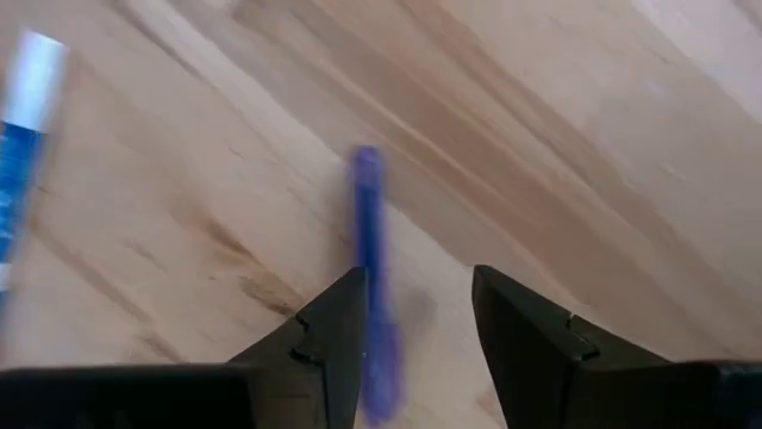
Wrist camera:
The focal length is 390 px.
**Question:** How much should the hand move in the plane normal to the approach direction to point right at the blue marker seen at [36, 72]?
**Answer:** 5.4 inches to the left, then 2.2 inches up

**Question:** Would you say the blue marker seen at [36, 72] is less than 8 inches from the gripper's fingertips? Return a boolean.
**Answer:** true

